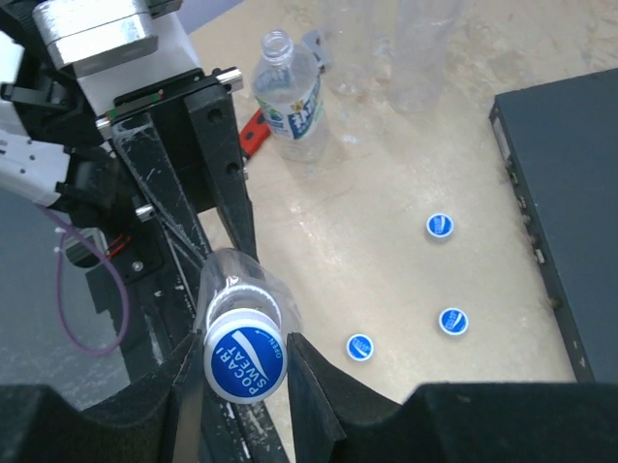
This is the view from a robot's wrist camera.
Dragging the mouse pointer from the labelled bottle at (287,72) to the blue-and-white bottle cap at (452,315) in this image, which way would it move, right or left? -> right
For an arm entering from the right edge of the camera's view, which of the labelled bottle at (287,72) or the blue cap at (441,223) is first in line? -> the blue cap
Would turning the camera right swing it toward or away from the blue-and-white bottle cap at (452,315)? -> toward
